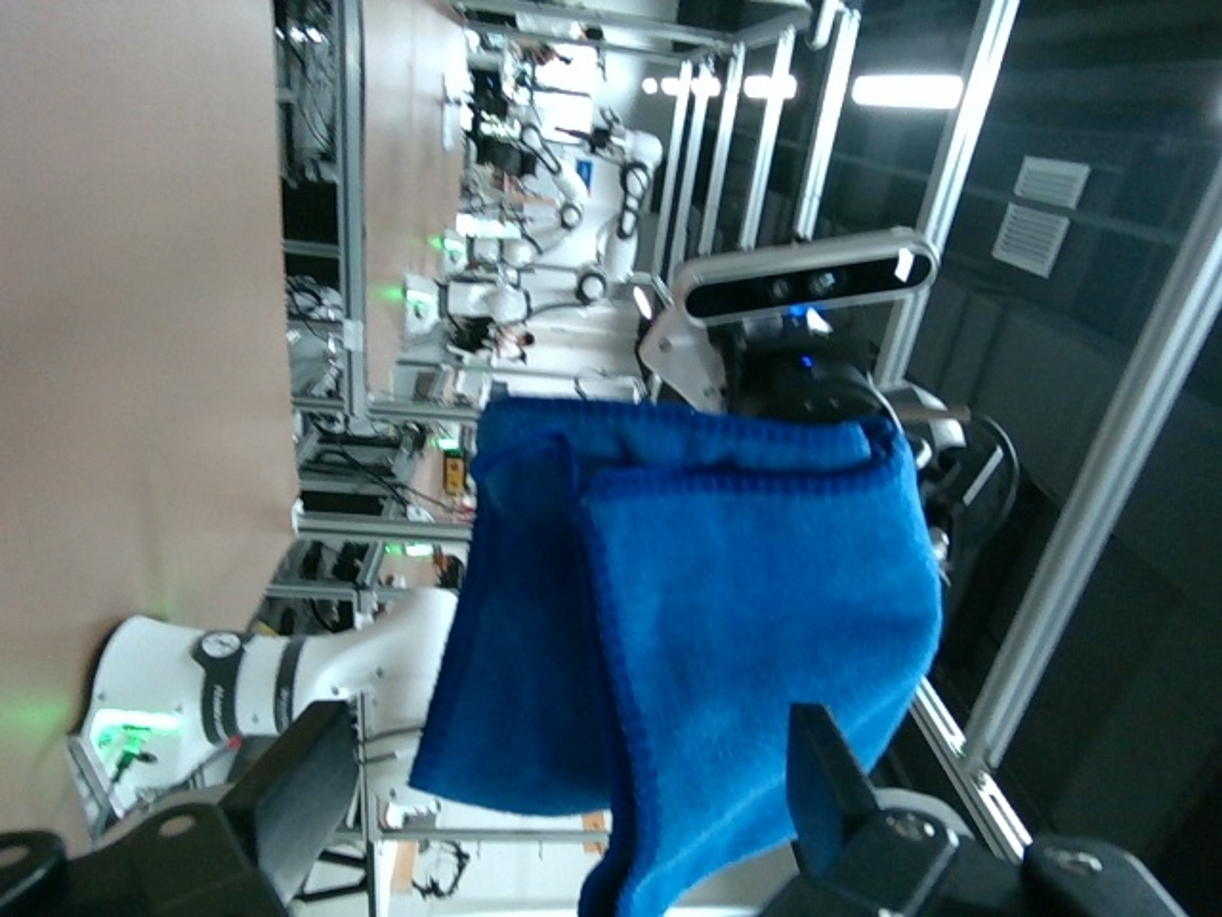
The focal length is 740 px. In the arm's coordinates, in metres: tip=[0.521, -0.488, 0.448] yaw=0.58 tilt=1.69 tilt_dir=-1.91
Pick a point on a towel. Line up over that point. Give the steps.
Towel: pixel (684, 574)
Going straight down, the gripper lands: left of the picture
Gap right in the picture ≈ 0.003 m
Gap up in the picture ≈ -0.041 m
Picture right, in the arm's axes = (cos(yaw), sin(yaw)) = (cos(0.58), sin(0.58)) = (0.836, 0.548)
Picture up, in the arm's axes = (-sin(yaw), cos(yaw)) = (-0.548, 0.836)
Move = gap right × picture right + gap up × picture up = 0.003 × (0.836, 0.548) + (-0.041) × (-0.548, 0.836) = (0.025, -0.033) m
New position = tip + move = (0.521, -0.488) + (0.025, -0.033) = (0.546, -0.521) m
Length of the move = √(0.025² + (-0.033)²) = 0.041 m
Lined up to begin with (within 0.02 m)? 0.041 ≥ 0.02, so no
